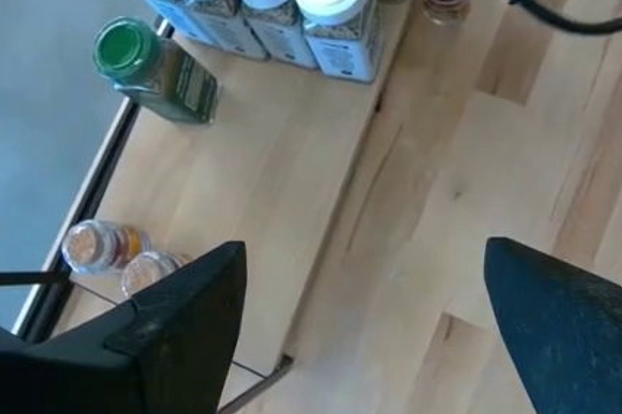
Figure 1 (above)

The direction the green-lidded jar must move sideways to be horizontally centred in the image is right.
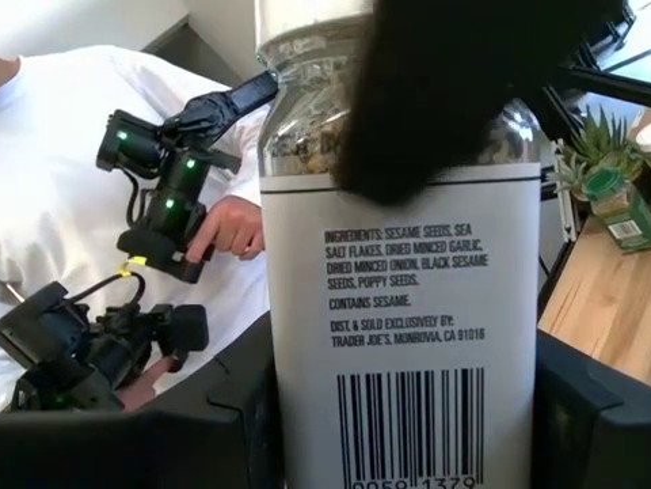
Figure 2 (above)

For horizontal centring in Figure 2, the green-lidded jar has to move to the left.
